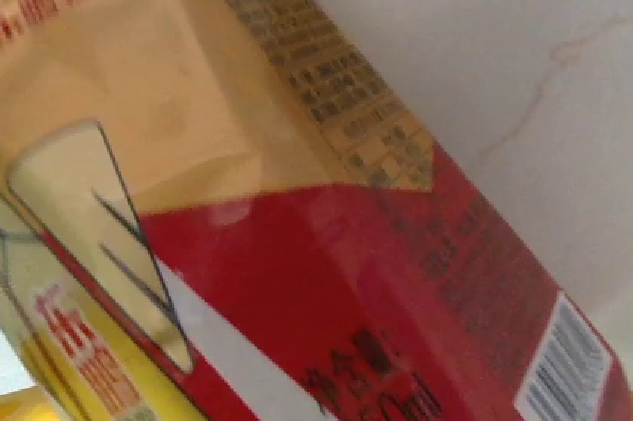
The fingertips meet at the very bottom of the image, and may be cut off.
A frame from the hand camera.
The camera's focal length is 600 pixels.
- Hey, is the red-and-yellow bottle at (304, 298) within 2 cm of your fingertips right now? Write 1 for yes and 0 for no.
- 0
